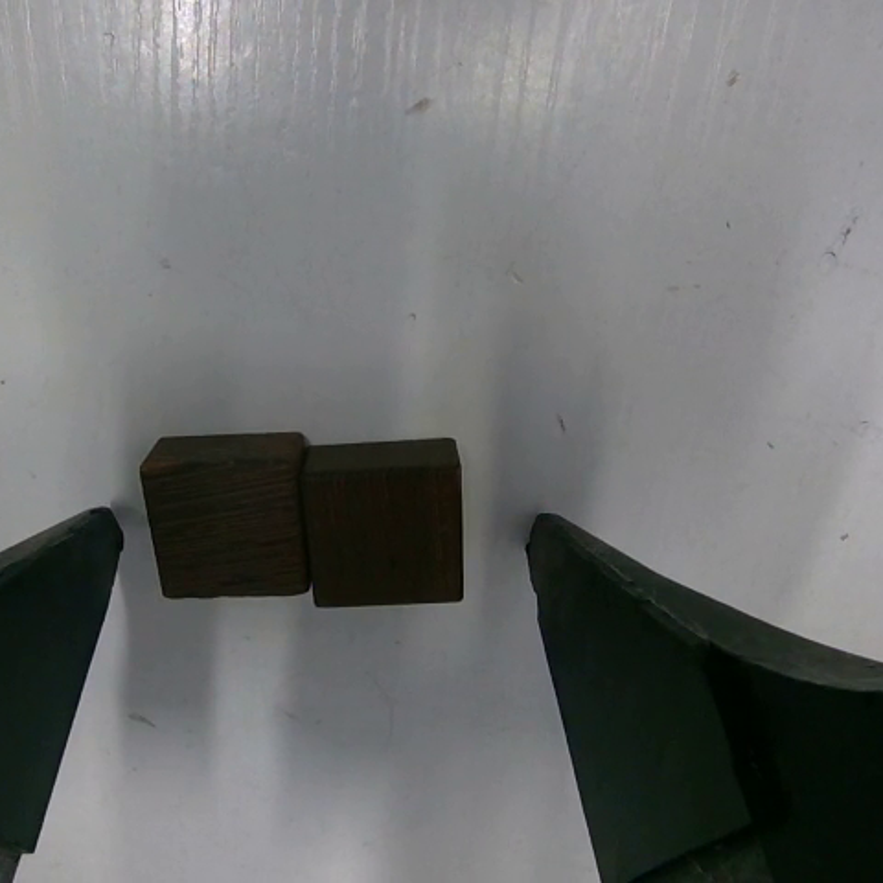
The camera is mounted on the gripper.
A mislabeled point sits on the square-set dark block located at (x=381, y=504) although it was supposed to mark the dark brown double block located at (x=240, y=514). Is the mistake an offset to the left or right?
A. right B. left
A. right

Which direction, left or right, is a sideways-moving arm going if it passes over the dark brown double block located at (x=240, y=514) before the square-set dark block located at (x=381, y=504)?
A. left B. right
B. right

